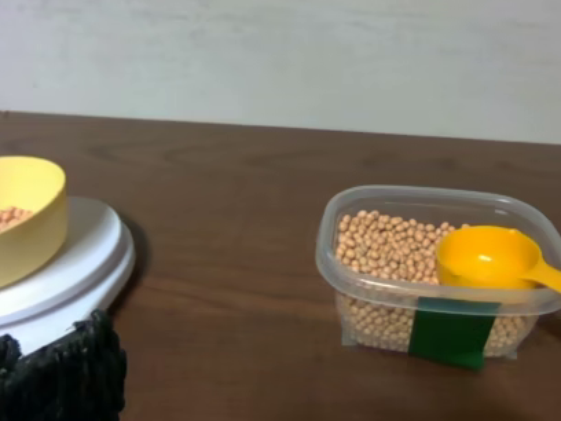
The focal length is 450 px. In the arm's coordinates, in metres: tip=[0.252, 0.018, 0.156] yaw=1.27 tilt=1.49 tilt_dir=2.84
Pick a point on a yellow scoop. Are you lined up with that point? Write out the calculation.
Yellow scoop: pixel (488, 256)
Going straight down, the gripper lands: below the picture
Error right in the picture ≈ 0.106 m
Error up in the picture ≈ 0.188 m
Picture right, in the arm's axes = (cos(yaw), sin(yaw)) = (cos(1.27), sin(1.27)) = (0.296, 0.955)
Picture up, in the arm's axes = (-sin(yaw), cos(yaw)) = (-0.955, 0.296)
Move = error right × picture right + error up × picture up = 0.106 × (0.296, 0.955) + 0.188 × (-0.955, 0.296) = (-0.148, 0.157) m
New position = tip + move = (0.252, 0.018) + (-0.148, 0.157) = (0.104, 0.175) m
Distance to move = √((-0.148)² + 0.157²) = 0.216 m
Lined up (within 0.02 m)? 0.216 ≥ 0.02, so no
